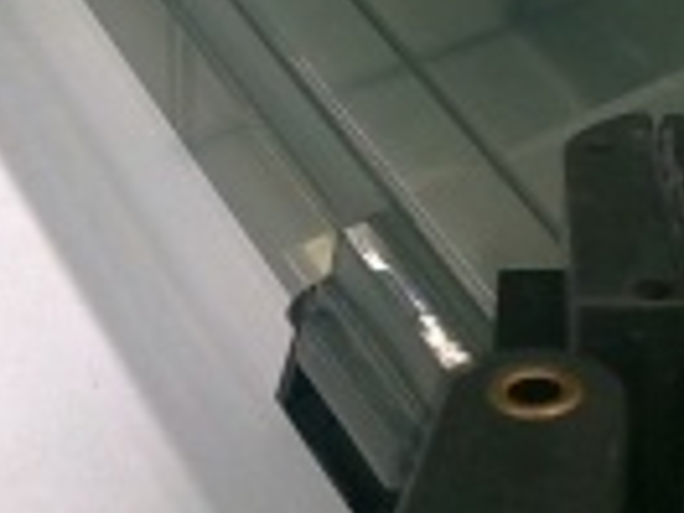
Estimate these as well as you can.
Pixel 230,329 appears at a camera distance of 0.160 m.
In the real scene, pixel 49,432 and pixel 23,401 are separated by 0.006 m, point to point.
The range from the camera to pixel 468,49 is 0.194 m.
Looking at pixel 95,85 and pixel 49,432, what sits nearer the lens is pixel 49,432.
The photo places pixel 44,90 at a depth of 0.182 m.
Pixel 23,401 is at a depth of 0.152 m.
